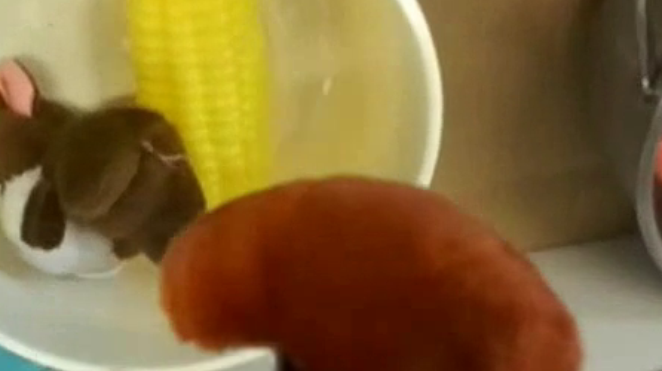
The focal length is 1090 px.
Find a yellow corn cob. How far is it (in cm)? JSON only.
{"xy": [196, 39], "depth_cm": 25.4}
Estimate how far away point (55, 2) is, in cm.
27.0
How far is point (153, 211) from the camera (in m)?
0.257
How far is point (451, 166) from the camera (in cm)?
31.1
